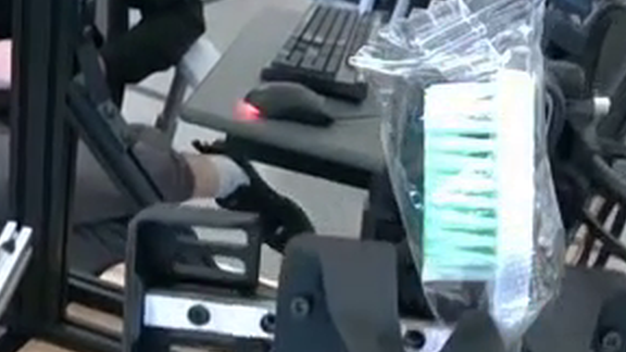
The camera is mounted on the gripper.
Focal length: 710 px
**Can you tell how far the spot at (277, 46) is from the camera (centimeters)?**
117.6 cm

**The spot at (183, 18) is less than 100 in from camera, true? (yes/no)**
yes

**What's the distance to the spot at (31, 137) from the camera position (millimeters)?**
540 mm

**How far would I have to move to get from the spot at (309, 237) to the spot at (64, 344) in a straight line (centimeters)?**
49.7 cm

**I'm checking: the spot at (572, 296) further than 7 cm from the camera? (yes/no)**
yes

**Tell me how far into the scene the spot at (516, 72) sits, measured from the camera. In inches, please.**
3.9 in

